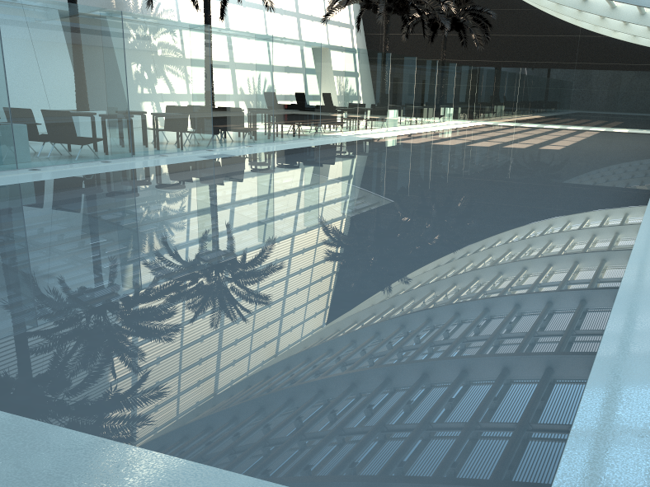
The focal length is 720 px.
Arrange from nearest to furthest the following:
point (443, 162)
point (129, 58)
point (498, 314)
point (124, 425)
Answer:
point (124, 425)
point (498, 314)
point (129, 58)
point (443, 162)

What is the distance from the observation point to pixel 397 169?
584 inches

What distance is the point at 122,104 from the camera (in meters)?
14.6

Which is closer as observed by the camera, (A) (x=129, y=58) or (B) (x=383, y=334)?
(B) (x=383, y=334)

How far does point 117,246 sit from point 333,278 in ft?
7.61

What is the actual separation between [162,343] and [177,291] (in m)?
1.20

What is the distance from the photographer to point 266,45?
19221 millimetres

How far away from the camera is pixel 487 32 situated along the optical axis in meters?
38.9

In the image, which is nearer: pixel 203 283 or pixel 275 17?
pixel 203 283

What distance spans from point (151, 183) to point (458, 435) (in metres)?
9.19

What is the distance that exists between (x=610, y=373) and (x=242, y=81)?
15.4 m

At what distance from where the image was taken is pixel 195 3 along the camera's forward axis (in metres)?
26.0

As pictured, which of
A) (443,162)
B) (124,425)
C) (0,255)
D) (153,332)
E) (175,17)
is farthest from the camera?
(175,17)

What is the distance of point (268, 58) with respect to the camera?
1934 centimetres

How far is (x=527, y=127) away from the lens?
115 ft

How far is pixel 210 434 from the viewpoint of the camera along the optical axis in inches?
129

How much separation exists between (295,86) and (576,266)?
1501cm

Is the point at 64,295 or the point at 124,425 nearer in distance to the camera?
the point at 124,425

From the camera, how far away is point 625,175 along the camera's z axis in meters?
15.2

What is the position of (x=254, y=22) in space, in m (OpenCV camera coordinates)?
(-2.84, -8.90, 31.36)

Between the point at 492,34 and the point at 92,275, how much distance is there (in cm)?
3611

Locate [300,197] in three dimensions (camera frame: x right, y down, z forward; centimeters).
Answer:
(-35, -65, 1068)

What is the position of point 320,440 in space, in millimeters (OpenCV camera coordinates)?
(-23, 903, 3226)
